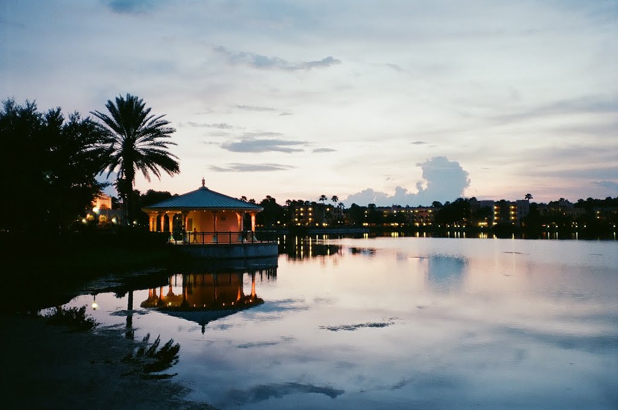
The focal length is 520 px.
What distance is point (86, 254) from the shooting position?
31156mm

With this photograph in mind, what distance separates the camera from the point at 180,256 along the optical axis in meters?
39.7

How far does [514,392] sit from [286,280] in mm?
19768

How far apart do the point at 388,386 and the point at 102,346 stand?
22.1 feet

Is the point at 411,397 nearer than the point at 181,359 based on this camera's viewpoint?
Yes

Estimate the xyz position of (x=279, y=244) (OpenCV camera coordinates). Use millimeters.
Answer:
(-4463, 6073, 79750)

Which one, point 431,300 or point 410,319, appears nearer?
point 410,319

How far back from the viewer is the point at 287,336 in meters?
14.6

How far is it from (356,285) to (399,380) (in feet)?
55.3

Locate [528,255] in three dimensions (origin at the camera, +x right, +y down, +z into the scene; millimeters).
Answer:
(23380, 5324, 55594)

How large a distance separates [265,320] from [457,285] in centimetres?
1448

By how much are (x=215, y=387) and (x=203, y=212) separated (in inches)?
1487

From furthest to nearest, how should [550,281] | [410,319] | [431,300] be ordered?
[550,281], [431,300], [410,319]

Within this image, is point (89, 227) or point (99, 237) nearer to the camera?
point (99, 237)

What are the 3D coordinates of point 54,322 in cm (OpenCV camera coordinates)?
(-729, 336, 1500)

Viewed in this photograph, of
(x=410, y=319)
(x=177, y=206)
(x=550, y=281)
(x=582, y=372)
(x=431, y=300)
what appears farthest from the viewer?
(x=177, y=206)

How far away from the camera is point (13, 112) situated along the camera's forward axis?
33.8 m

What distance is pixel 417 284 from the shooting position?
1112 inches

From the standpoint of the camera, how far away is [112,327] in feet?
48.3

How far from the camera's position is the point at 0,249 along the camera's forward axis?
26734mm

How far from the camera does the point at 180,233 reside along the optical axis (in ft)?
141

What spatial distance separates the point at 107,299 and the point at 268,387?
40.2ft

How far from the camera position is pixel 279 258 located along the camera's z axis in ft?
159
